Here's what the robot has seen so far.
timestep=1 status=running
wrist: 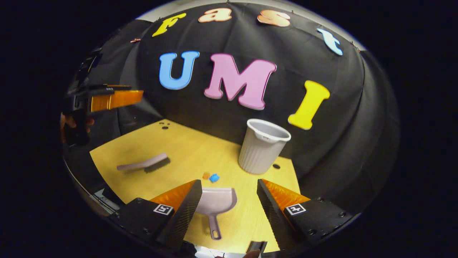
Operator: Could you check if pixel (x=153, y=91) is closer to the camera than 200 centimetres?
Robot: Yes
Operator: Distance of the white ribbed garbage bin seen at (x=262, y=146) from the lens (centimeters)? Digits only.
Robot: 46.9
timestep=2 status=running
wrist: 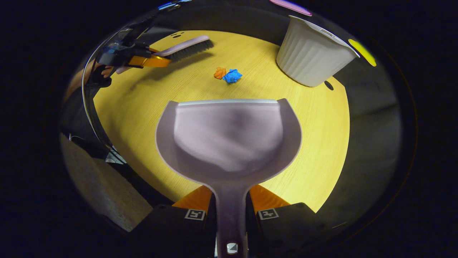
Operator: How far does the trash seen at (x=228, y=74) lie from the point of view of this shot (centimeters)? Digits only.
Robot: 26.7
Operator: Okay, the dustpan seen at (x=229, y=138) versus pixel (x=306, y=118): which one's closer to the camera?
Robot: dustpan seen at (x=229, y=138)
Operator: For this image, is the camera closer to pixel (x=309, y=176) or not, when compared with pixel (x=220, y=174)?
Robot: No
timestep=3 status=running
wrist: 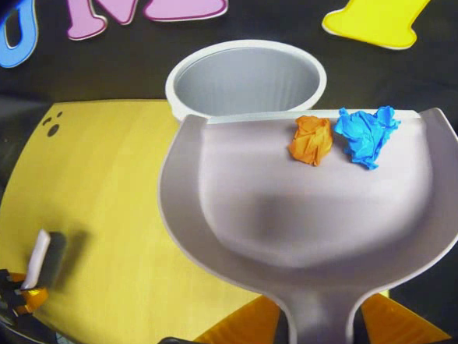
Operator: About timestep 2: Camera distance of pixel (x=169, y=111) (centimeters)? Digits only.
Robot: 17.2
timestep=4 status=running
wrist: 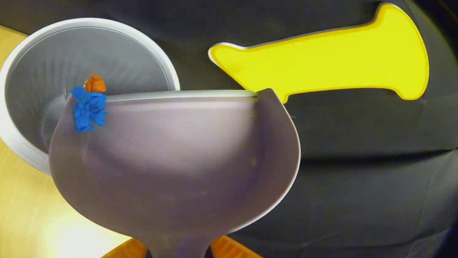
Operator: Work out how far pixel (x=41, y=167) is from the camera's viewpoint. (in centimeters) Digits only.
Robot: 10.4
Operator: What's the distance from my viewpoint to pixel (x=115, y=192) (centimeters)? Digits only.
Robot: 13.6
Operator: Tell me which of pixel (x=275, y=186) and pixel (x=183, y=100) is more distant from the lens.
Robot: pixel (x=183, y=100)
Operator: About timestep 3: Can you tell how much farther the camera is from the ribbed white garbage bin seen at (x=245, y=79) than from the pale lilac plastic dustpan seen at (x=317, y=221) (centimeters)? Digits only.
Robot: 25.9
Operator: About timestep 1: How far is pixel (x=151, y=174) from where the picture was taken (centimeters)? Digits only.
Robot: 39.0
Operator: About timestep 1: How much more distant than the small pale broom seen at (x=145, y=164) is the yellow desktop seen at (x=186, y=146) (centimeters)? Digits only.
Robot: 29.5
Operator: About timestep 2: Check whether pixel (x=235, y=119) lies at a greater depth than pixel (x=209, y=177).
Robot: Yes
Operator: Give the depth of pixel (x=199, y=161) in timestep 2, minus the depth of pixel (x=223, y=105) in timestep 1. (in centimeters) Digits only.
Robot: -49.0
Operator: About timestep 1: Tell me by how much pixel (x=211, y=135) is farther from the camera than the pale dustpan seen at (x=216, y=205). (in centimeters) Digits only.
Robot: 49.9
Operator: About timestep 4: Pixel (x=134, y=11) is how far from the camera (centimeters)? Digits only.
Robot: 17.6
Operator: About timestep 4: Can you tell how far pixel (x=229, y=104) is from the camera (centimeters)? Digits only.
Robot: 19.0
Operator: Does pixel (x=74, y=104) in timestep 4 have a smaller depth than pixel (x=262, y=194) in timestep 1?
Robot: No
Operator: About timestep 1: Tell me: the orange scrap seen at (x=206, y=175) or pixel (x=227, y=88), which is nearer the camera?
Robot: orange scrap seen at (x=206, y=175)
